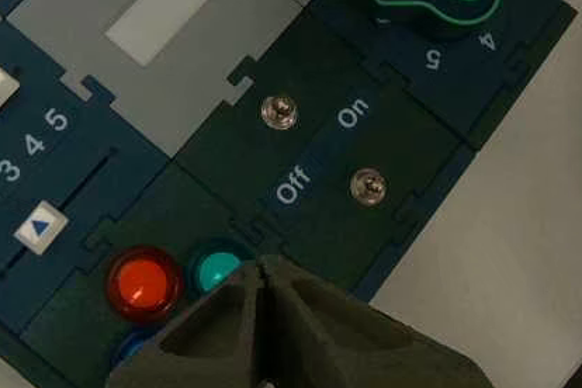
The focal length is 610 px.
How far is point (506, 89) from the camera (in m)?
0.303
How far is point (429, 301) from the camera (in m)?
0.317
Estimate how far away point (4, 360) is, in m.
0.251
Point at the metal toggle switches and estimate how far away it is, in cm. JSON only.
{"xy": [280, 113], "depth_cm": 28.4}
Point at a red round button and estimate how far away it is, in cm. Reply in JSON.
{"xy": [141, 283], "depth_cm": 25.4}
